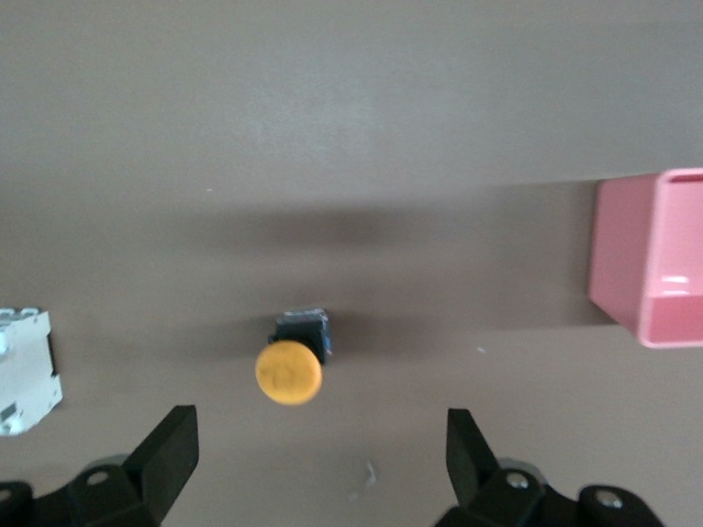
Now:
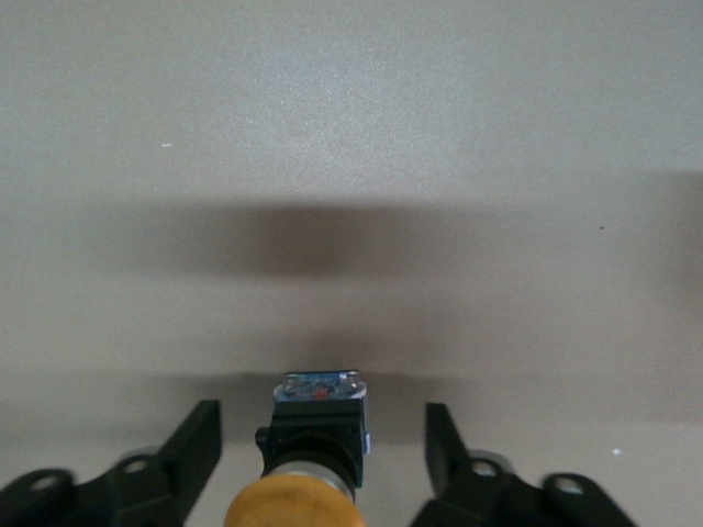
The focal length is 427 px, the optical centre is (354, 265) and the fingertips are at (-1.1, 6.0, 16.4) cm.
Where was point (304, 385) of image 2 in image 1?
[293, 317]
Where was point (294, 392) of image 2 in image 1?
[288, 320]
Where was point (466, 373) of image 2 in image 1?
[386, 308]
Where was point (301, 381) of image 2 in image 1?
[291, 315]
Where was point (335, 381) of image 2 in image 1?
[310, 314]
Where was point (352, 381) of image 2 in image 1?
[320, 313]
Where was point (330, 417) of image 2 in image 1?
[305, 327]
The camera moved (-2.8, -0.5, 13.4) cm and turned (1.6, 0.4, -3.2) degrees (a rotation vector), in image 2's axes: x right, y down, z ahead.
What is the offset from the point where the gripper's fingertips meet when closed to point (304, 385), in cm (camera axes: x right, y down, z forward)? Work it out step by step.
Same point in image 1: (293, 317)
Lens distortion: small
With the camera's turn undone = (293, 317) rotated by (-1.6, -0.4, 3.2) degrees = (287, 326)
Parallax in y = 326 - 385 = -59 px
Pixels from centre = 326 - 265 = 61 px
Depth = (focal length * move down - pixels from centre * move ahead) / parallax = (427 * (-0.5) - 61 * 13.4) / (-59) = (-213.5 - 817.4) / (-59) = -1030.9 / (-59) = 17.5 cm
Right of the camera = (x - centre x) * depth / focal length = (304 - 354) * 17.5 / 427 = -2.0 cm
Down from the camera = (y - centre y) * depth / focal length = (385 - 265) * 17.5 / 427 = 4.9 cm
Offset = (right, down, depth) - fingertips = (-2.0, 4.9, 17.5) - (-1.1, 6.0, 16.4) = (-0.9, -1.1, 1.1) cm
If I closed now, would that point be between the fingertips? maybe
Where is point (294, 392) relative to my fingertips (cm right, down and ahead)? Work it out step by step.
Same point in image 1: (288, 320)
Lens distortion: small
With the camera's turn undone = (288, 320) rotated by (-1.6, -0.4, 3.2) degrees = (281, 328)
Parallax in y = 328 - 392 = -64 px
Pixels from centre = 328 - 265 = 63 px
Depth = (focal length * move down - pixels from centre * move ahead) / parallax = (427 * (-0.5) - 63 * 13.4) / (-64) = (-213.5 - 844.2) / (-64) = -1057.7 / (-64) = 16.5 cm
Right of the camera = (x - centre x) * depth / focal length = (294 - 354) * 16.5 / 427 = -2.3 cm
Down from the camera = (y - centre y) * depth / focal length = (392 - 265) * 16.5 / 427 = 4.9 cm
Offset = (right, down, depth) - fingertips = (-2.3, 4.9, 16.5) - (-1.1, 6.0, 16.4) = (-1.2, -1.1, 0.1) cm
If I closed now, would that point be between the fingertips? yes
